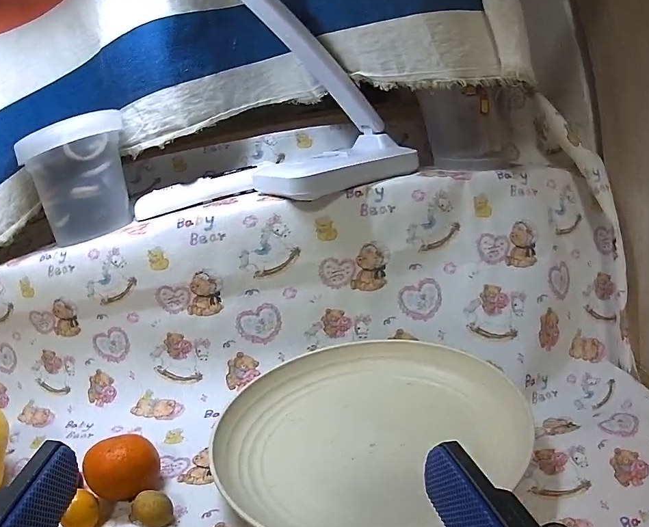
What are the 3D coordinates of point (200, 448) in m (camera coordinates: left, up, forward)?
(0.085, -0.128, 0.263)

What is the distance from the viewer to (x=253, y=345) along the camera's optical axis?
333 millimetres

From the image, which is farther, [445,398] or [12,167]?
[12,167]

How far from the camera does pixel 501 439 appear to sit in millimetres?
218

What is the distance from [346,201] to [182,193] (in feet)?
0.485

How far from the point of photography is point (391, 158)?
0.332 metres

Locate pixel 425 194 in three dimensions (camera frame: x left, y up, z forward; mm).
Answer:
(-80, 55, 323)

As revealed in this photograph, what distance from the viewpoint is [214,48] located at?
1.132 feet

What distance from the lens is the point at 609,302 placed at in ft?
1.057

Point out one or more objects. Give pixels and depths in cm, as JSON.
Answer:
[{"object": "lidded plastic container", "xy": [78, 183], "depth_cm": 30.5}, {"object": "plate", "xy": [376, 443], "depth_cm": 24.2}, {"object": "white desk lamp", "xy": [335, 176], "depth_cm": 30.7}]

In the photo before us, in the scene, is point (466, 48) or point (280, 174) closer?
point (466, 48)

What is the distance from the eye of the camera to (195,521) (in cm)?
19.5

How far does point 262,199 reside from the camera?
0.329 m

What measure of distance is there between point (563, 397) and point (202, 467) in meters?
0.289

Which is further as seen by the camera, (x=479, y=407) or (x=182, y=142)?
(x=182, y=142)

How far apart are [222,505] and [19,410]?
0.259m

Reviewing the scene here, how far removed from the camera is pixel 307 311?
33.2 cm

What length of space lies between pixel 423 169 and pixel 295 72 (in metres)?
0.153
